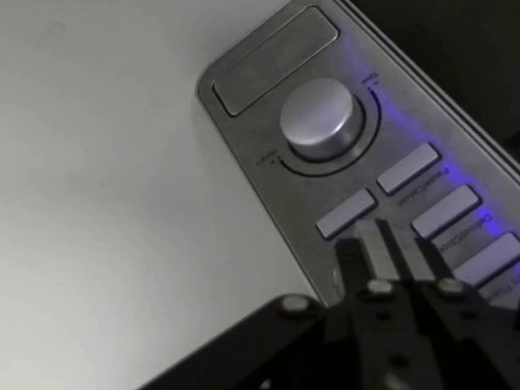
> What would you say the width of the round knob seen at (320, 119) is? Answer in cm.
roughly 3.1 centimeters
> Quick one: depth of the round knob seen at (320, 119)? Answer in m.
About 0.224 meters.
